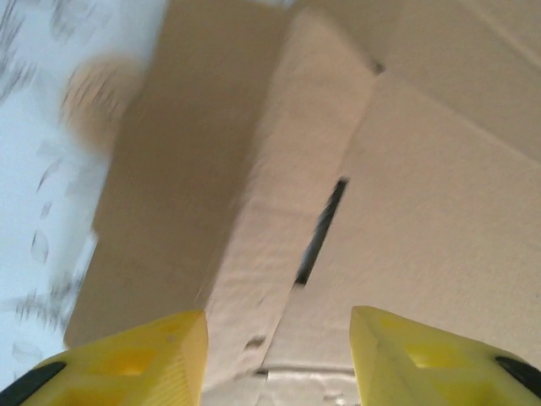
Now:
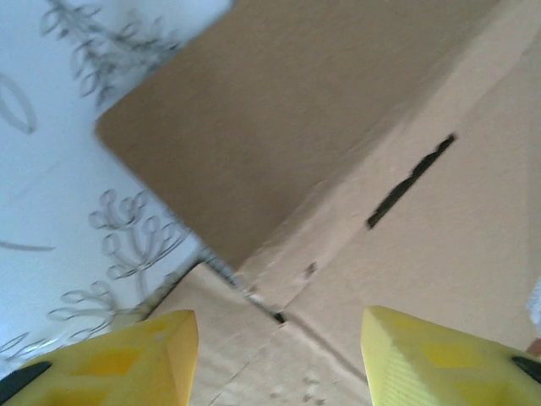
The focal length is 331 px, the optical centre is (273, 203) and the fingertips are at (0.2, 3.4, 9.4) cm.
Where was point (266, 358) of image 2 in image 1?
[269, 400]
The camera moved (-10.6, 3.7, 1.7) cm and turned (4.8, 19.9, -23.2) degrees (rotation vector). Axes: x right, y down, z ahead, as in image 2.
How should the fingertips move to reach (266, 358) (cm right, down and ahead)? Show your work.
Match in image 1: (269, 400)
Lens distortion: small
Corrected for the turn = (269, 400) rotated by (-4.8, -19.9, 23.2) degrees = (46, 419)
Disparity in x = 46 - 266 = -220 px
Pixels from centre = 46 - 273 = -227 px
Depth = (focal length * move right - pixels from centre * move ahead) / disparity = (331 * (-10.6) - (-227) * 1.7) / (-220) = (-3508.6 - (-385.9)) / (-220) = -3122.7 / (-220) = 14.2 cm
Right of the camera = (x - centre x) * depth / focal length = (266 - 273) * 14.2 / 331 = -0.3 cm
Down from the camera = (y - centre y) * depth / focal length = (358 - 203) * 14.2 / 331 = 6.6 cm
From the fingertips = (right, down, depth) - fingertips = (-0.3, 6.6, 14.2) - (0.2, 3.4, 9.4) = (-0.5, 3.2, 4.8) cm
Would the fingertips close on that exact spot? no
